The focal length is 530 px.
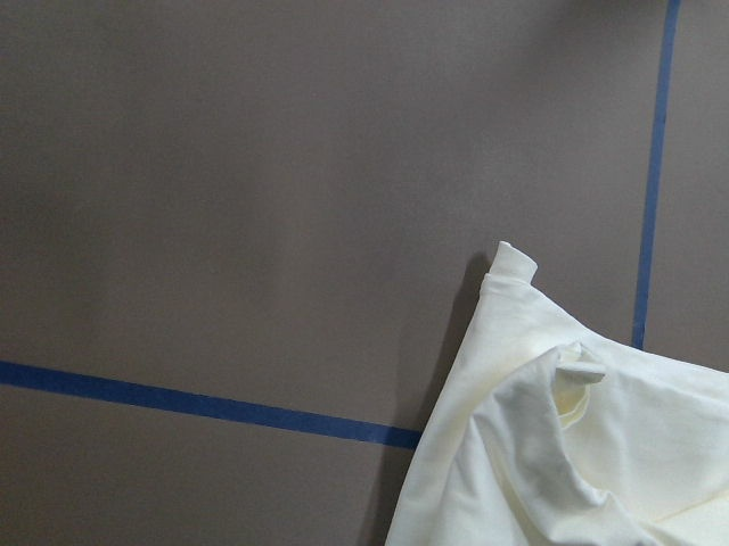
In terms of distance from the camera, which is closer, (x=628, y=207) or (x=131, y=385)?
(x=131, y=385)

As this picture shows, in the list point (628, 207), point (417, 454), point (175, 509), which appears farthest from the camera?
point (628, 207)

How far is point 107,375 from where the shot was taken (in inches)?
9.69

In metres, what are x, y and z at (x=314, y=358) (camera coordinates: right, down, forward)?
(-0.026, 0.043, 0.275)

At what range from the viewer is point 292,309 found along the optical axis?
274 mm

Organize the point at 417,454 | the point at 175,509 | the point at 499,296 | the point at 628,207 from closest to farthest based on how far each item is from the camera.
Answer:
the point at 175,509 < the point at 417,454 < the point at 499,296 < the point at 628,207

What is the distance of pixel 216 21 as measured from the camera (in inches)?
10.98

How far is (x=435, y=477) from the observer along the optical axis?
10.91 inches

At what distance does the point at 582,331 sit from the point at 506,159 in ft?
0.37

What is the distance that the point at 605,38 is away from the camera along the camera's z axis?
355 millimetres

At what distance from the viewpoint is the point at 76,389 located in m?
0.24

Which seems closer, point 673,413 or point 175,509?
point 175,509

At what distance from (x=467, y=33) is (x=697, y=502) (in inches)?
12.63

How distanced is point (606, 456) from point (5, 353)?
0.32 meters

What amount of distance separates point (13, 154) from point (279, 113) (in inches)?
5.02

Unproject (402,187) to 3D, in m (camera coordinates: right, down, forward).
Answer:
(0.021, -0.051, 0.300)

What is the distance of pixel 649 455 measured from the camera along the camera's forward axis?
31.6 cm

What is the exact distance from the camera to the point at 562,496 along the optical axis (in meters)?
0.28

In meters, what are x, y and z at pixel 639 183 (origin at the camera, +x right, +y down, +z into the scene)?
(0.182, -0.061, 0.350)

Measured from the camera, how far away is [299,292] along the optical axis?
0.28m

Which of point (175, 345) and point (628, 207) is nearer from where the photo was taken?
point (175, 345)

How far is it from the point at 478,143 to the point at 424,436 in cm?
17.2

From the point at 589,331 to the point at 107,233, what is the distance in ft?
0.89
